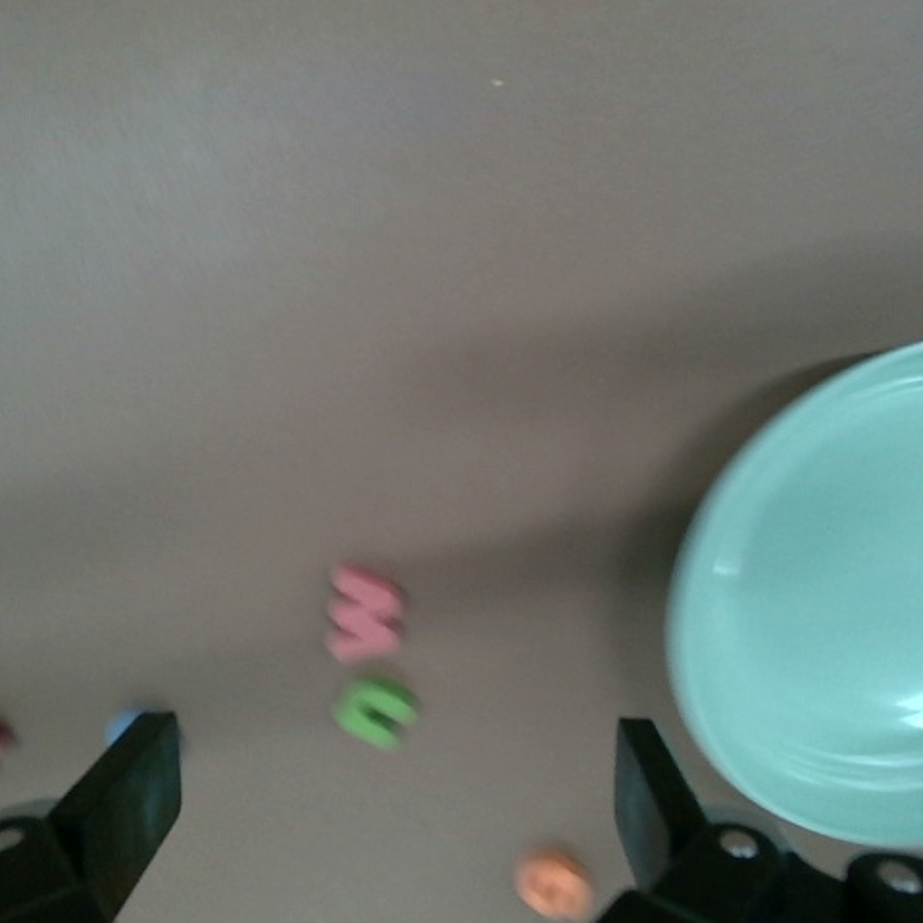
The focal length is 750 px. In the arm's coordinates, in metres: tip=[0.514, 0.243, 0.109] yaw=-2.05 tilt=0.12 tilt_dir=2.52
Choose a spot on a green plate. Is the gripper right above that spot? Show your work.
Green plate: at (889, 585)
Spot straight below the gripper: (426, 547)
Error right in the image ≈ 0.173 m
Error up in the image ≈ -0.015 m
Image right, in the arm's axes = (cos(yaw), sin(yaw)) = (cos(-2.05), sin(-2.05)) = (-0.461, -0.887)
Image up, in the arm's axes = (-sin(yaw), cos(yaw)) = (0.887, -0.461)
Move = error right * image right + error up * image up = 0.173 * (-0.461, -0.887) + (-0.015) * (0.887, -0.461) = (-0.093, -0.147) m
New position = tip + move = (0.514, 0.243) + (-0.093, -0.147) = (0.421, 0.096) m
Length of the move = sqrt((-0.093)^2 + (-0.147)^2) = 0.174 m
Lined up (within 0.02 m)? 0.174 >= 0.02, so no
